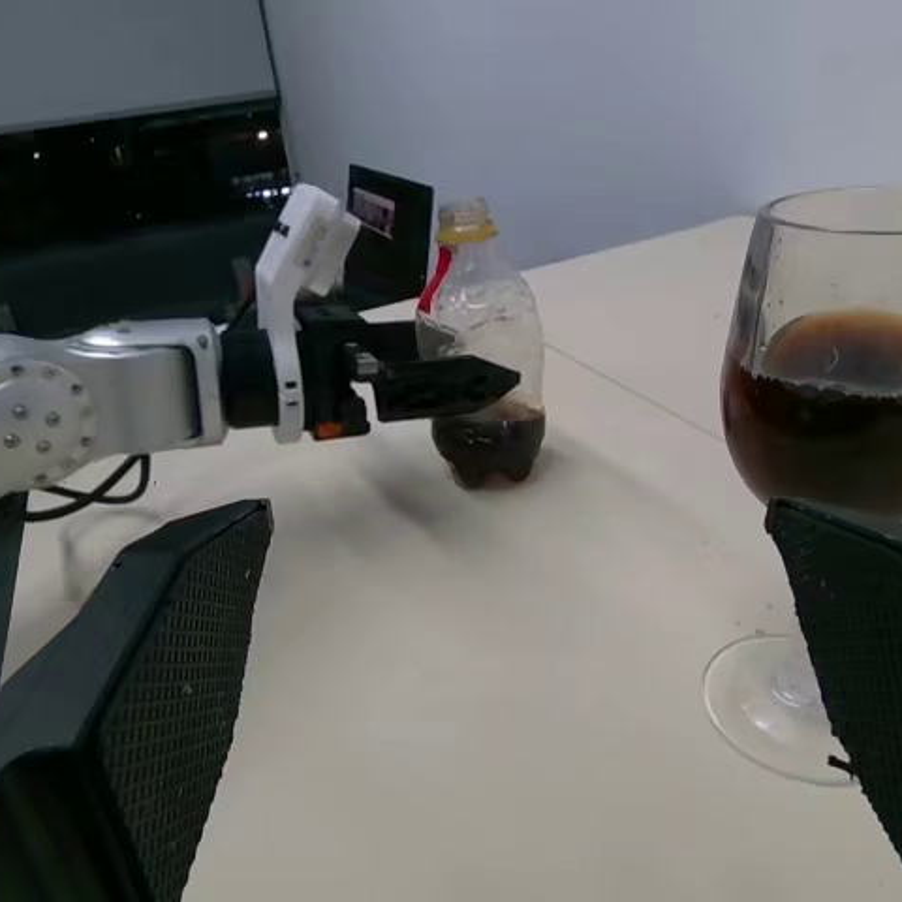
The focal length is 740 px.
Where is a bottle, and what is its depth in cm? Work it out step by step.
Pixel: (478, 309)
Endpoints: (457, 203), (503, 475)
Apparent span = √((503 − 457)² + (475 − 203)²) = 276 px
Physical span ≈ 15.0 cm
Distance from the camera = focal length × physical span / apparent span = 740 × 15.0 / 276 = 40.2 cm
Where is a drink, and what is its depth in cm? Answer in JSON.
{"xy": [854, 414], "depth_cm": 18.2}
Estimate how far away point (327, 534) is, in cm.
40.1
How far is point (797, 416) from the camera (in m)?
0.191
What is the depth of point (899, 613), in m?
0.074
